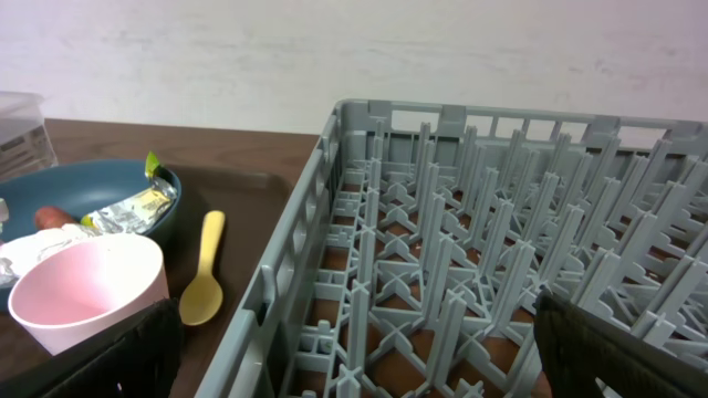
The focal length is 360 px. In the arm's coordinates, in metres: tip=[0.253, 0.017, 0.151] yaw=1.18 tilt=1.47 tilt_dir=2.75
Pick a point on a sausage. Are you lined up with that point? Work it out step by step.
Sausage: pixel (52, 217)
Spot straight below the gripper: below the picture
Error right in the picture ~ -0.290 m
Error up in the picture ~ 0.220 m
Picture right, in the arm's axes = (cos(yaw), sin(yaw)) = (cos(1.18), sin(1.18)) = (0.381, 0.925)
Picture up, in the arm's axes = (-sin(yaw), cos(yaw)) = (-0.925, 0.381)
Move = error right * picture right + error up * picture up = -0.290 * (0.381, 0.925) + 0.220 * (-0.925, 0.381) = (-0.314, -0.184) m
New position = tip + move = (0.253, 0.017) + (-0.314, -0.184) = (-0.061, -0.167) m
Length of the move = sqrt((-0.314)**2 + (-0.184)**2) = 0.364 m
Lined up (within 0.02 m)? 0.364 >= 0.02, so no
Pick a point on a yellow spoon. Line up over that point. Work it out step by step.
Yellow spoon: pixel (202, 296)
Spot straight below the gripper: below the picture
Error right in the picture ~ -0.121 m
Error up in the picture ~ 0.147 m
Picture right, in the arm's axes = (cos(yaw), sin(yaw)) = (cos(1.18), sin(1.18)) = (0.381, 0.925)
Picture up, in the arm's axes = (-sin(yaw), cos(yaw)) = (-0.925, 0.381)
Move = error right * picture right + error up * picture up = -0.121 * (0.381, 0.925) + 0.147 * (-0.925, 0.381) = (-0.182, -0.056) m
New position = tip + move = (0.253, 0.017) + (-0.182, -0.056) = (0.071, -0.039) m
Length of the move = sqrt((-0.182)**2 + (-0.056)**2) = 0.190 m
Already lined up (within 0.02 m)? 0.190 >= 0.02, so no
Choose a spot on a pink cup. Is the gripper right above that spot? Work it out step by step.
Pink cup: pixel (100, 281)
Spot straight below the gripper: below the picture
Error right in the picture ~ -0.170 m
Error up in the picture ~ 0.114 m
Picture right, in the arm's axes = (cos(yaw), sin(yaw)) = (cos(1.18), sin(1.18)) = (0.381, 0.925)
Picture up, in the arm's axes = (-sin(yaw), cos(yaw)) = (-0.925, 0.381)
Move = error right * picture right + error up * picture up = -0.170 * (0.381, 0.925) + 0.114 * (-0.925, 0.381) = (-0.170, -0.114) m
New position = tip + move = (0.253, 0.017) + (-0.170, -0.114) = (0.083, -0.097) m
Length of the move = sqrt((-0.170)**2 + (-0.114)**2) = 0.205 m
Lined up (within 0.02 m)? 0.205 >= 0.02, so no
